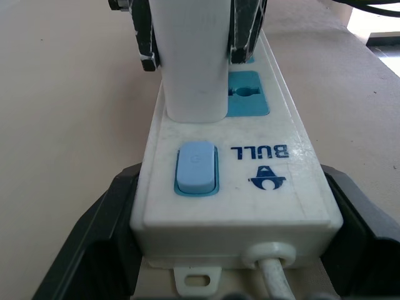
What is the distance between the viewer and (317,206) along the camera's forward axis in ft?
0.21

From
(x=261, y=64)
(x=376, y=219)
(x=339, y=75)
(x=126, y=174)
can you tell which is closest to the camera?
(x=376, y=219)

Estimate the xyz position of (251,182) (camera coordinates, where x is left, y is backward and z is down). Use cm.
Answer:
(-1.5, -7.2, 0.9)

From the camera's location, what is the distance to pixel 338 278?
68 millimetres

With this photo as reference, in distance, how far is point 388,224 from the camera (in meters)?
0.06

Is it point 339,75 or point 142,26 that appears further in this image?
point 339,75

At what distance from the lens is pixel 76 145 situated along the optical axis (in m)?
0.12

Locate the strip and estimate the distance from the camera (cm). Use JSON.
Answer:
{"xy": [250, 187], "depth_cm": 7.1}

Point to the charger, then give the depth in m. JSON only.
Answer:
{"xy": [194, 69], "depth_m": 0.073}

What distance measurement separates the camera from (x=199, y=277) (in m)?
0.08

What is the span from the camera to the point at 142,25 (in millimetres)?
72

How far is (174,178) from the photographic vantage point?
0.07 metres

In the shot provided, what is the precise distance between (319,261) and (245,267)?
2.4 centimetres

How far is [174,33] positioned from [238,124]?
0.04m

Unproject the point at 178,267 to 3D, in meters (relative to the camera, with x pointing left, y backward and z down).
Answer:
(0.007, -0.081, 0.039)

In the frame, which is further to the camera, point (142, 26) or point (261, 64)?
point (261, 64)

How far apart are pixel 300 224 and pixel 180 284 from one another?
1.73 inches

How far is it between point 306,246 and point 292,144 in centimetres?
3.1

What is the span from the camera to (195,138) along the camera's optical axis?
8.5 centimetres
